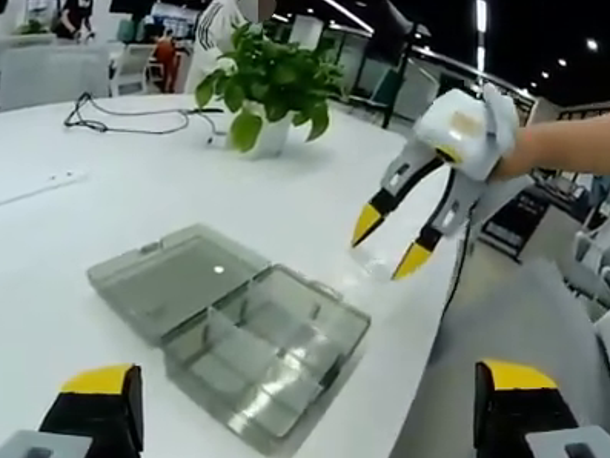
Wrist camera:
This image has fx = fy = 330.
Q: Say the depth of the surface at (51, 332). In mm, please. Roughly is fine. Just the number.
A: 216
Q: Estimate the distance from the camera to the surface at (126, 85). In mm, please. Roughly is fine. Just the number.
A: 2357
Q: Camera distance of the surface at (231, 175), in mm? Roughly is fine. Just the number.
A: 616
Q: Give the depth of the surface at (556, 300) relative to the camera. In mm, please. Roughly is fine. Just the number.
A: 246
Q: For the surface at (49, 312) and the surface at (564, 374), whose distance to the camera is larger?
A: surface at (49, 312)
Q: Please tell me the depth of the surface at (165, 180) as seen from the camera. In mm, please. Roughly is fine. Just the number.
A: 525
